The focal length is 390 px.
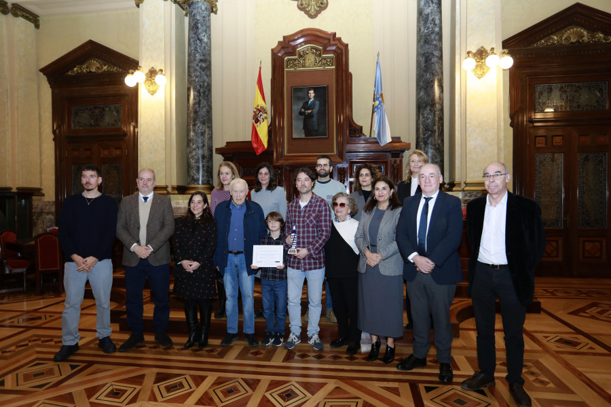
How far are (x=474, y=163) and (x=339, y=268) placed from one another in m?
3.96

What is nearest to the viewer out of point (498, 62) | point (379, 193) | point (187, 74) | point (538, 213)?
point (538, 213)

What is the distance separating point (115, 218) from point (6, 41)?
740cm

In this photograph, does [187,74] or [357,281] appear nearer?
[357,281]

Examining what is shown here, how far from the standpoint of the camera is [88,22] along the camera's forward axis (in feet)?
28.0

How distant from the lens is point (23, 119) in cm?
844

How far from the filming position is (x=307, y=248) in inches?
140

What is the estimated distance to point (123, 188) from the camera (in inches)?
330

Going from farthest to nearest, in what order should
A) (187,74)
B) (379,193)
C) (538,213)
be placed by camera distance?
(187,74)
(379,193)
(538,213)

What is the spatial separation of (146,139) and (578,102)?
26.2 ft

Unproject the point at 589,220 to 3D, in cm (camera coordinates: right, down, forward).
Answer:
(522, 32, 713)

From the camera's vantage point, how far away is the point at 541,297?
577cm

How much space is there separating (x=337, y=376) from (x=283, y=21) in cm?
698

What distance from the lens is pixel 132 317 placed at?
3.82 meters

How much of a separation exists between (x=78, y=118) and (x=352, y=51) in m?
6.14

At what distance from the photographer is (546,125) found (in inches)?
282

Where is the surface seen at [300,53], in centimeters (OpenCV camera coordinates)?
(-10, -284, 733)

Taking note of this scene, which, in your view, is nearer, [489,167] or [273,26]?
[489,167]

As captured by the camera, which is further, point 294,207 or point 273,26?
point 273,26

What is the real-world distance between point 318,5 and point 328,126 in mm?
2563

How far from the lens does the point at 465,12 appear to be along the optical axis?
21.2 feet

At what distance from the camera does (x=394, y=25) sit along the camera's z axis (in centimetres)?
750

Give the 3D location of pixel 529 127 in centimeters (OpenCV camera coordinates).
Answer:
(417, -142, 721)
